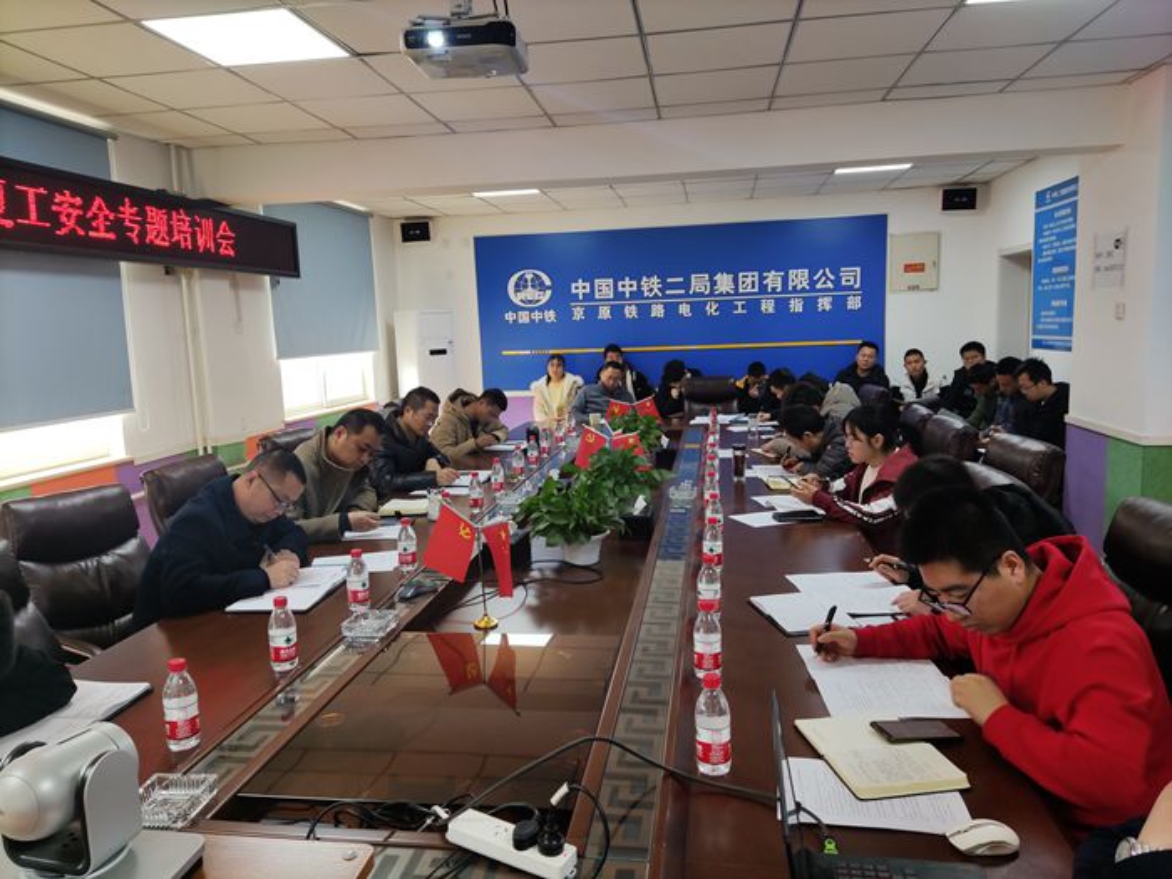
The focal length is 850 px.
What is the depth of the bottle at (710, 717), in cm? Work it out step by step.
Opposite edges: (710, 671), (714, 776)
Actual size ≈ 20.0 cm
Size in pixels = √((714 - 710)² + (776 - 671)²) = 105 px
Depth = focal length · actual size / size in pixels = 850 · 20.0 / 105 = 161.9 cm
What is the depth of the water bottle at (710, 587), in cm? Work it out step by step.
Opposite edges: (709, 563), (709, 611)
Actual size ≈ 14.1 cm
Size in pixels = 611 - 563 = 48 px
Depth = focal length · actual size / size in pixels = 850 · 14.1 / 48 = 249.7 cm
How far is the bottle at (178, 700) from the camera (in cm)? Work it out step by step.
Opposite edges: (177, 657), (184, 752)
Actual size ≈ 19.9 cm
Size in pixels = √((184 - 177)² + (752 - 657)²) = 95 px
Depth = focal length · actual size / size in pixels = 850 · 19.9 / 95 = 178.1 cm
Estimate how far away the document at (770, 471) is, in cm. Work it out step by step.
Opposite edges: (747, 472), (787, 474)
Actual size ≈ 22.4 cm
Size in pixels = √((787 - 747)² + (474 - 472)²) = 40 px
Depth = focal length · actual size / size in pixels = 850 · 22.4 / 40 = 476.0 cm
